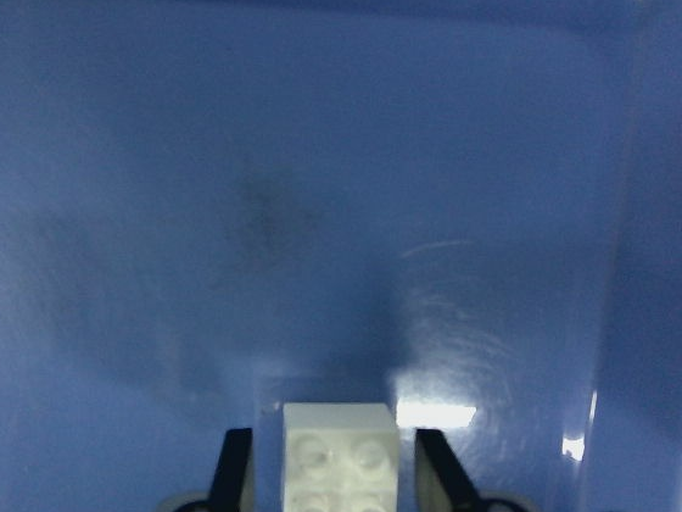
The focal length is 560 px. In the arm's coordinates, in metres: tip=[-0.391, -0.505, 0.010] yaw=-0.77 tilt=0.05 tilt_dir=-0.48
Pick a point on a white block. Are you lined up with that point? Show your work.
White block: at (339, 479)
Spot straight below the gripper: (339, 456)
Offset right in the image ≈ -0.001 m
Offset up in the image ≈ -0.006 m
Image right, in the arm's axes = (cos(yaw), sin(yaw)) = (cos(-0.77), sin(-0.77)) = (0.718, -0.696)
Image up, in the arm's axes = (-sin(yaw), cos(yaw)) = (0.696, 0.718)
Move = offset right × image right + offset up × image up = -0.001 × (0.718, -0.696) + (-0.006) × (0.696, 0.718) = (-0.005, -0.004) m
Goal = tip + move = (-0.391, -0.505) + (-0.005, -0.004) = (-0.396, -0.509) m
Distance to move = √((-0.005)² + (-0.004)²) = 0.006 m
Lined up (within 0.02 m)? 0.006 < 0.02, so yes
